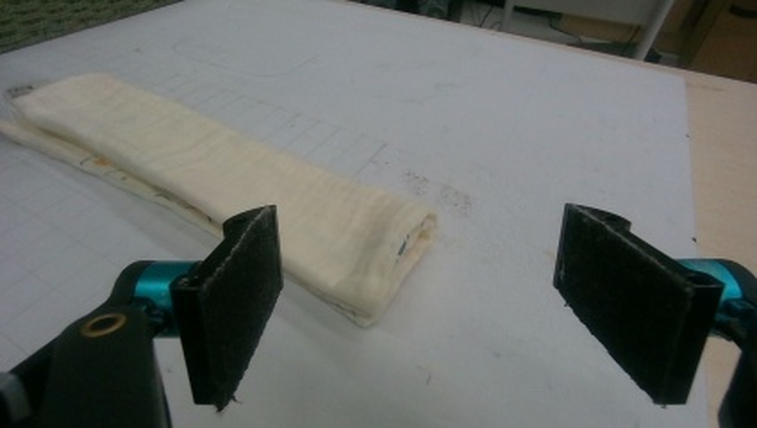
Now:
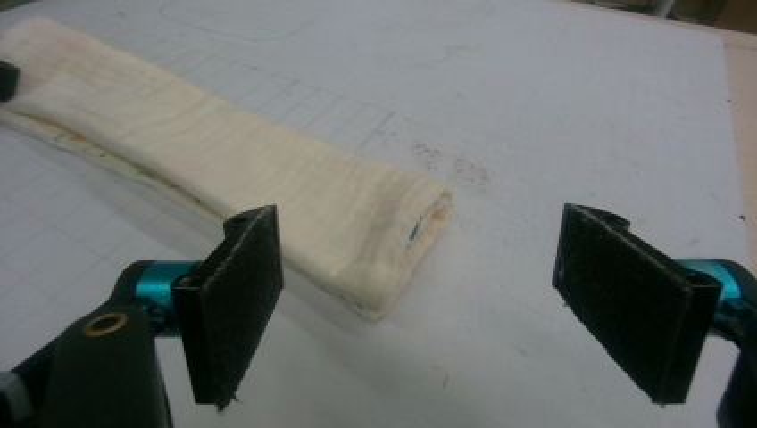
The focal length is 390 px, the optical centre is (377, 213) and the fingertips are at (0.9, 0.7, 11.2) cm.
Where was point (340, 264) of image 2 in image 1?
[338, 276]
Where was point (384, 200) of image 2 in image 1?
[377, 221]
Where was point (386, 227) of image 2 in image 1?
[378, 244]
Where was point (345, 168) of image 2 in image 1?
[343, 193]
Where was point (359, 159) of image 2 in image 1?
[355, 185]
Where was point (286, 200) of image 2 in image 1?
[290, 221]
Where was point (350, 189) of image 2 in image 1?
[347, 212]
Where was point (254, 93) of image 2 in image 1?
[260, 125]
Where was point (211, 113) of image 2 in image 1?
[223, 142]
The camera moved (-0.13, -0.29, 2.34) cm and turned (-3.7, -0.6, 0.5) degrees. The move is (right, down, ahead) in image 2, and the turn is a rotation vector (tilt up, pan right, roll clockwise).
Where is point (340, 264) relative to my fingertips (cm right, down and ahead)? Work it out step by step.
Match in image 1: (338, 276)
Lens distortion: small
With the camera's turn undone = (338, 276) rotated by (3.7, 0.6, -0.5) degrees = (343, 251)
Parallax in y = 251 − 264 = -13 px
Pixels from centre = 251 − 213 = 38 px
Depth = (focal length × move down − pixels from centre × move ahead) ÷ parallax = (390 × (-0.29) − 38 × 2.34) ÷ (-13) = (-113.1 − 88.92) ÷ (-13) = -202.02 ÷ (-13) = 15.5 cm
Right of the camera = (x − centre x) × depth ÷ focal length = (340 − 377) × 15.5 ÷ 390 = -1.5 cm
Down from the camera = (y − centre y) × depth ÷ focal length = (264 − 213) × 15.5 ÷ 390 = 2.0 cm
Offset = (right, down, depth) − fingertips = (-1.5, 2.0, 15.5) − (0.9, 0.7, 11.2) = (-2.4, 1.3, 4.3) cm
Between the fingers? no
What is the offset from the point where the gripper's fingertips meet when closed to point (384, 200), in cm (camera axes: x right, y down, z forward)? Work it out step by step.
Match in image 1: (377, 221)
Lens distortion: small
With the camera's turn undone = (377, 221) rotated by (3.7, 0.6, -0.5) degrees = (381, 196)
Parallax in y = 196 − 200 = -4 px, too small to triangulate
Estimated depth ≈ 17.2 cm
Right of the camera = (x − centre x) × depth ÷ focal length = (384 − 377) × 17.2 ÷ 390 = 0.3 cm
Down from the camera = (y − centre y) × depth ÷ focal length = (200 − 213) × 17.2 ÷ 390 = -0.6 cm
Offset = (right, down, depth) − fingertips = (0.3, -0.6, 17.2) − (0.9, 0.7, 11.2) = (-0.6, -1.3, 6.0) cm
Between the fingers? no
